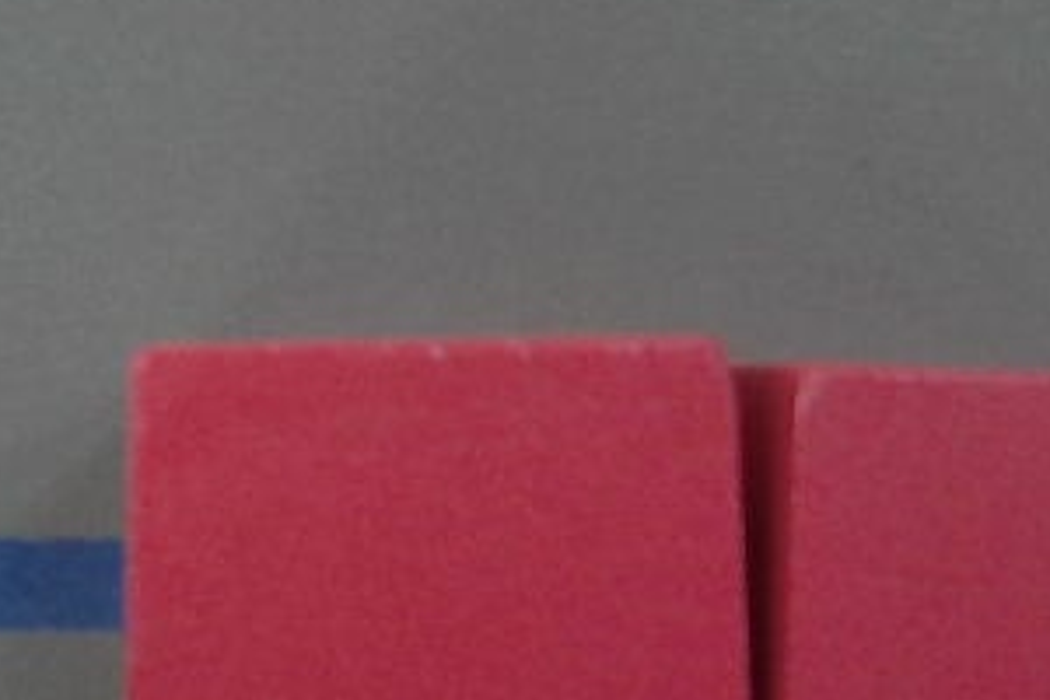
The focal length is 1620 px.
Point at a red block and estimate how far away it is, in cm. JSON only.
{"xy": [442, 628], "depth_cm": 13.0}
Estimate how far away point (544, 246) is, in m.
0.182
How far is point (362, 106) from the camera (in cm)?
18.4
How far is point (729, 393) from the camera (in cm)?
13.2
